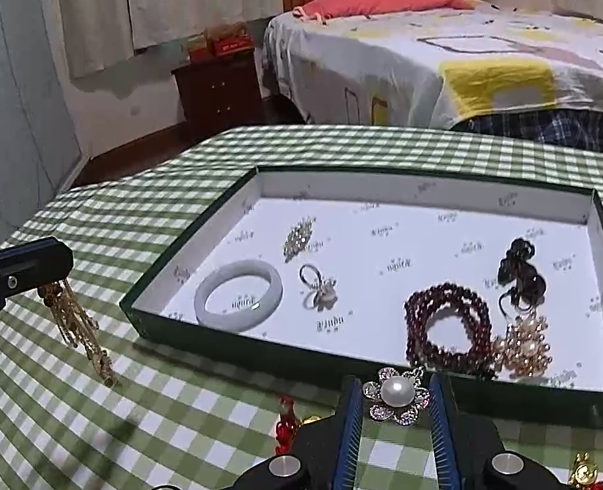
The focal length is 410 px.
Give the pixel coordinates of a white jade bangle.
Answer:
(239, 296)

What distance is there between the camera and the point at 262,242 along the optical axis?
1.191ft

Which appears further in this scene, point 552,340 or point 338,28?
point 338,28

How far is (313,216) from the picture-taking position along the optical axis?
379 mm

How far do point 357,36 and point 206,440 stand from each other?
0.980 m

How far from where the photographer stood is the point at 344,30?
125.1 centimetres

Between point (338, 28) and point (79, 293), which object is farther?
point (338, 28)

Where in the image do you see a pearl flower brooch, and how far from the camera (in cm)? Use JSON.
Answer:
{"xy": [396, 394], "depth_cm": 11.6}

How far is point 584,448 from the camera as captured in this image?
148 mm

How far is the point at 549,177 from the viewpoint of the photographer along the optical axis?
392 millimetres

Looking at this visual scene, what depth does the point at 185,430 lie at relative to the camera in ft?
0.723

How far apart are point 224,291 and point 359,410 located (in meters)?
0.228

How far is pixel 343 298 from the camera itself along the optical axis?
28.1cm

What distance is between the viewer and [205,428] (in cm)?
21.9

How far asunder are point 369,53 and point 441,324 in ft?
2.365

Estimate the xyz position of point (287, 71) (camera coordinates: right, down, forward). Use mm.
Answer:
(-98, -812, 1801)

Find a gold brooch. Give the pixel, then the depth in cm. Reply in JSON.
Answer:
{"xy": [300, 238], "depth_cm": 35.0}

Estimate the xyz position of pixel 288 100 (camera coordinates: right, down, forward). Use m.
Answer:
(-0.110, -0.905, 2.453)

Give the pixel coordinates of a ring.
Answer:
(319, 291)

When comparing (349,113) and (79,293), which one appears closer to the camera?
(79,293)

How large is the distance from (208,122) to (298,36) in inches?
34.51
